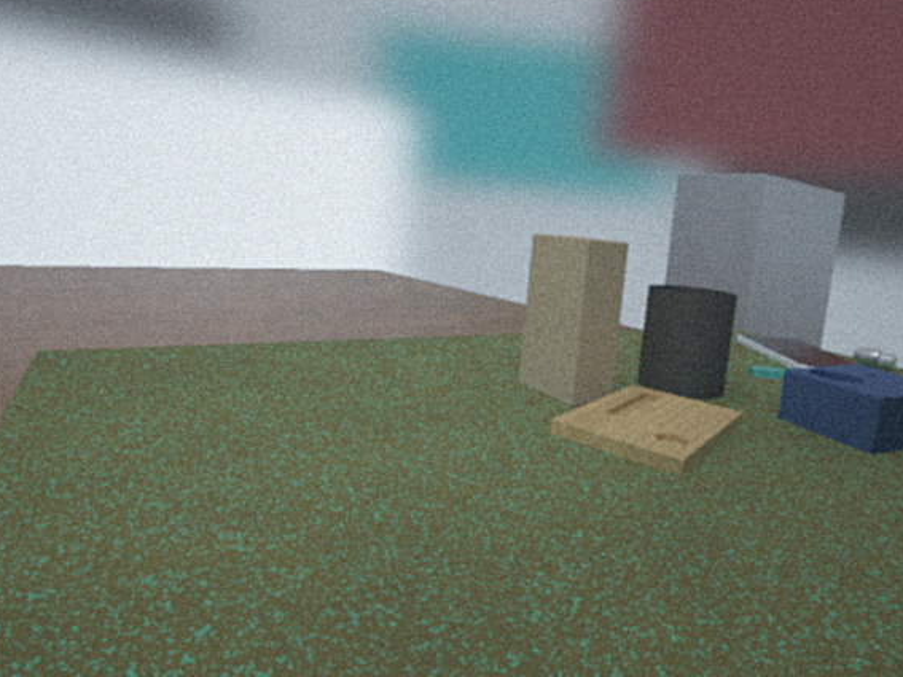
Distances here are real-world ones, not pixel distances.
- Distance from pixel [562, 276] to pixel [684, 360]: 11 cm
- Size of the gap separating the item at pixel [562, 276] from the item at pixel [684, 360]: 5 cm
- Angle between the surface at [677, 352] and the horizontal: 90°
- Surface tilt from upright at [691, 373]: 0°
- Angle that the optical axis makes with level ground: 12°
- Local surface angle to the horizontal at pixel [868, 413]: 90°
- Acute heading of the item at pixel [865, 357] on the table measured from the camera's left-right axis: 51°
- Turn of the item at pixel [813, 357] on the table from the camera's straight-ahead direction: 4°
